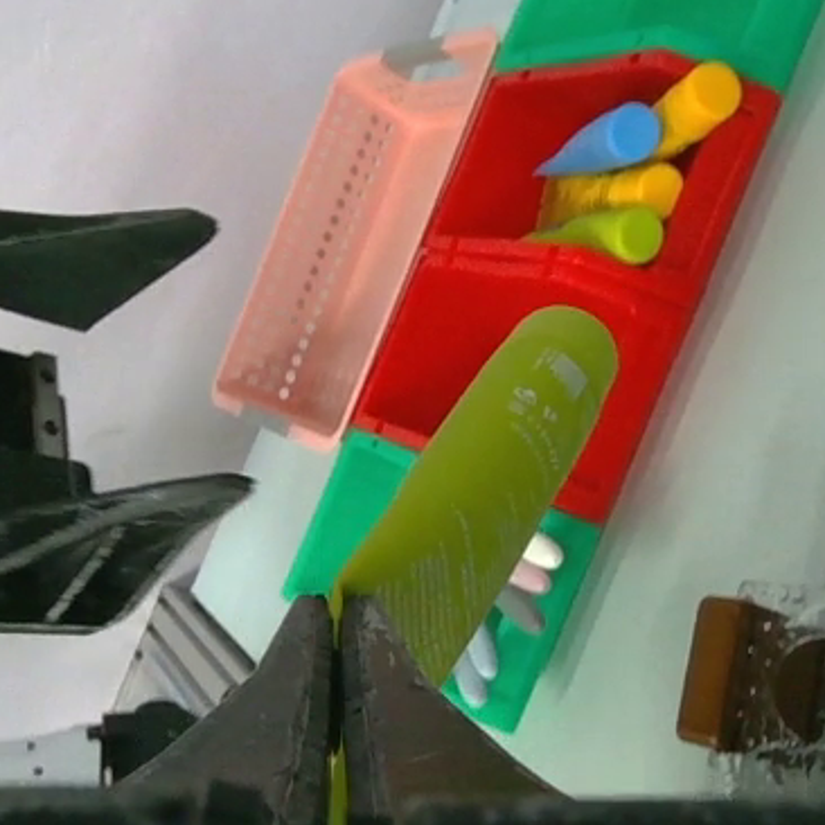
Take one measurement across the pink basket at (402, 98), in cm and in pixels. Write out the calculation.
Real size ≈ 30.9 cm
Edge pixels: (274, 417), (426, 43)
Size in pixels = √((426 − 274)² + (417 − 43)²) = 404 px
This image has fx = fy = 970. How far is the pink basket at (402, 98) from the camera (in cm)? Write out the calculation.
Depth = focal length × real size / size in pixels = 970 × 30.9 / 404 = 74.2 cm
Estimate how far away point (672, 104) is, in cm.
48.8
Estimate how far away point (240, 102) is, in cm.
83.7
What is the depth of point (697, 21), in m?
0.59
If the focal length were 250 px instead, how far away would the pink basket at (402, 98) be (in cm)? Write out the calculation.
Depth = focal length × real size / size in pixels = 250 × 30.9 / 404 = 19.1 cm
